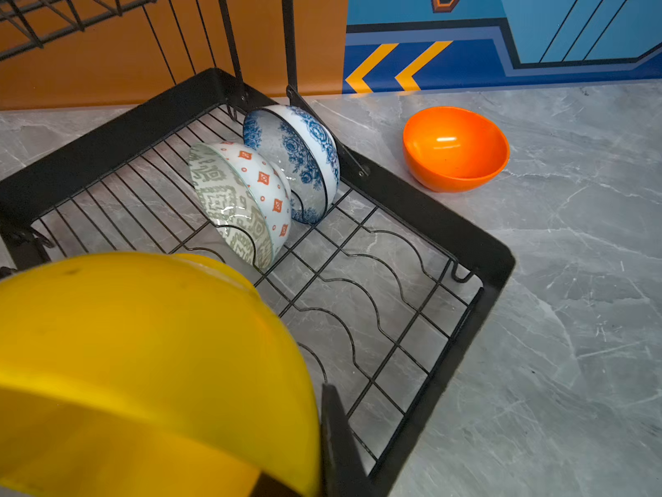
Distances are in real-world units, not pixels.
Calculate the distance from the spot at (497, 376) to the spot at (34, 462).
It's about 11.8 inches.

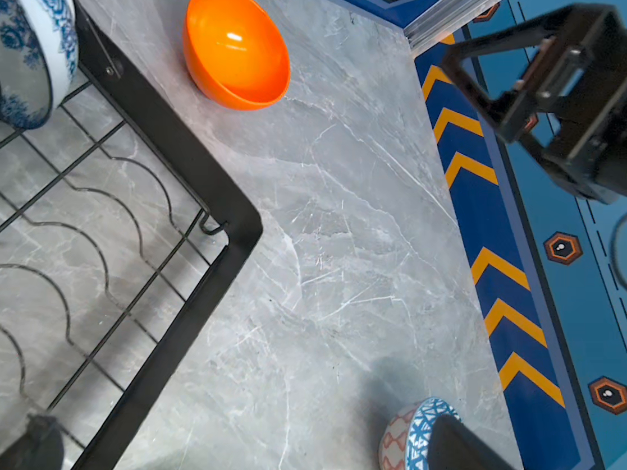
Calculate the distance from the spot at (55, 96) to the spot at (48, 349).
It's about 5.9 inches.

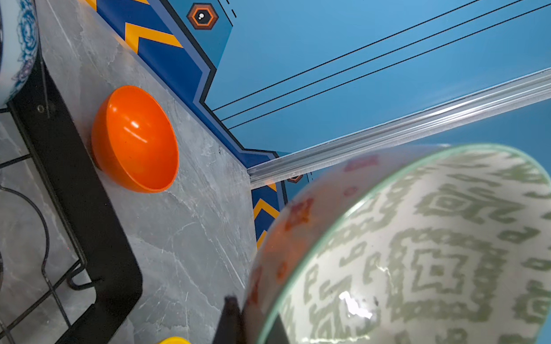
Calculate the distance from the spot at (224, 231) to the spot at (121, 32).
It's about 14.1 inches.

